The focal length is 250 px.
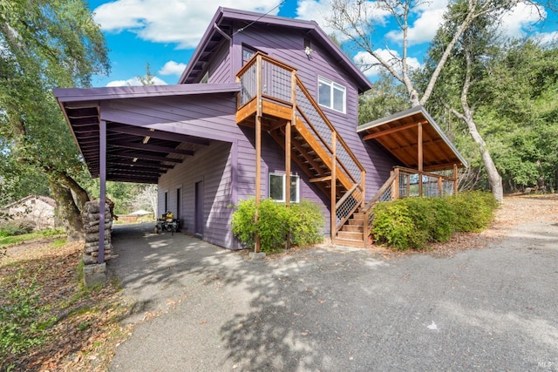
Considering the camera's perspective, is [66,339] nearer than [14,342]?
No

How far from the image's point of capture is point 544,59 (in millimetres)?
16984

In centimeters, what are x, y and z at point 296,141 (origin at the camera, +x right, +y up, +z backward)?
(50, 132, -754)

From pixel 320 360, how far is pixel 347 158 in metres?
8.14

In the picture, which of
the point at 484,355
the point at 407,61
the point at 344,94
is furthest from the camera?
the point at 407,61

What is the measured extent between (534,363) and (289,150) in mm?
5334

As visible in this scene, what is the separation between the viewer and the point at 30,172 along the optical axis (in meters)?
4.74

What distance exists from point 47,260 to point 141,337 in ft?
22.3

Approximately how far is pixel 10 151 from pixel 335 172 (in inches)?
339

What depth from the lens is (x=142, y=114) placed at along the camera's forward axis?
5508 mm

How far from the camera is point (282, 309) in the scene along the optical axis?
3320 millimetres

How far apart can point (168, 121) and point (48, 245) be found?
938 centimetres

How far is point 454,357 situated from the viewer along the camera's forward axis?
2.29 metres

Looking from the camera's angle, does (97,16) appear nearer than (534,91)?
Yes

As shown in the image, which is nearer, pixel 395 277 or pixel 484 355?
pixel 484 355

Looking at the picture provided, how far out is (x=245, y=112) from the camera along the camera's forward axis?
660 cm

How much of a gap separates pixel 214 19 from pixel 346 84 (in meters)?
5.70

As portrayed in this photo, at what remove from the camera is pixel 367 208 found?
267 inches

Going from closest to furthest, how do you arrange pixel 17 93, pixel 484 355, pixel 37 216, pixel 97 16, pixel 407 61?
pixel 484 355
pixel 17 93
pixel 97 16
pixel 407 61
pixel 37 216

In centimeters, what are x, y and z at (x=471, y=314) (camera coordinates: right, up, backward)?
(229, -152, -302)

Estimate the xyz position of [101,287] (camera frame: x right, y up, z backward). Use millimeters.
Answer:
(-3028, -1741, -4336)

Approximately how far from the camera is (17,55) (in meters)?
7.55

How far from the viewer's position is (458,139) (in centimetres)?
1503
